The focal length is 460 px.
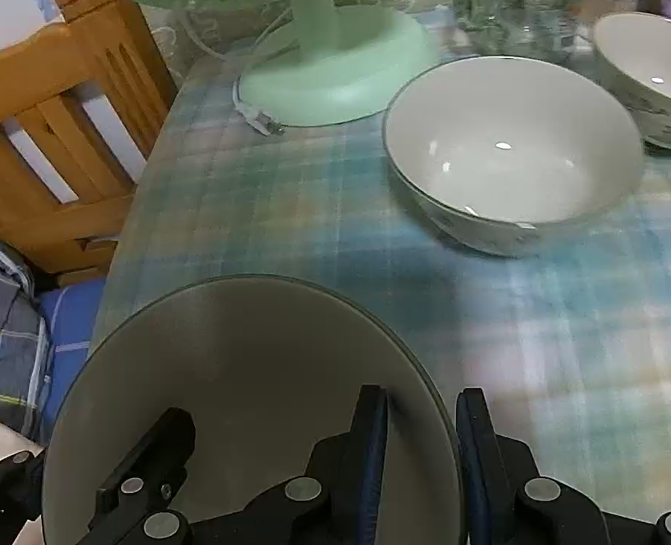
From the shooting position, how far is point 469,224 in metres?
0.183

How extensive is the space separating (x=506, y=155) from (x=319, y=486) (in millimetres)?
220

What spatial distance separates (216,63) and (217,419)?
385 millimetres

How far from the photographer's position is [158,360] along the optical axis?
0.144 metres

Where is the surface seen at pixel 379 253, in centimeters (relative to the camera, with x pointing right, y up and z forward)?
(2.4, 1.0, 25.8)

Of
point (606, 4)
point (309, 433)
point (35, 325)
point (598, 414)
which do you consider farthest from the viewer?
point (35, 325)

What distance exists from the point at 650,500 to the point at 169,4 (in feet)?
1.260

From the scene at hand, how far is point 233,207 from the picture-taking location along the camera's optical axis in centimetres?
30.2

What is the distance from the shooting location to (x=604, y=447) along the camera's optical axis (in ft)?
0.572

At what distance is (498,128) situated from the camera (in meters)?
0.241

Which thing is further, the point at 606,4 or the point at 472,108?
the point at 606,4

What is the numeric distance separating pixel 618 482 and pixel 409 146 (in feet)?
0.629

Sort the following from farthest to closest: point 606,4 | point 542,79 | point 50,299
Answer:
1. point 50,299
2. point 606,4
3. point 542,79

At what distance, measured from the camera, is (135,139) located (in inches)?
20.58

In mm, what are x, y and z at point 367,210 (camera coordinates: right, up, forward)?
(19, 38, 277)

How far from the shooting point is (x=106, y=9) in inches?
14.38

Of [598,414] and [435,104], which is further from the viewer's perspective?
[435,104]

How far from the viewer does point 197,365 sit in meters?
0.148

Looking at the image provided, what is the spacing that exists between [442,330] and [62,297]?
2.415 feet

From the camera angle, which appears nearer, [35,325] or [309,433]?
[309,433]

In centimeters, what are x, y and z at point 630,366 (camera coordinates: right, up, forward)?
(14.5, -4.7, 19.1)

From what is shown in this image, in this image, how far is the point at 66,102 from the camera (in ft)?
1.578

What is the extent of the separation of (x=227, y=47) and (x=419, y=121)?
1.022 ft
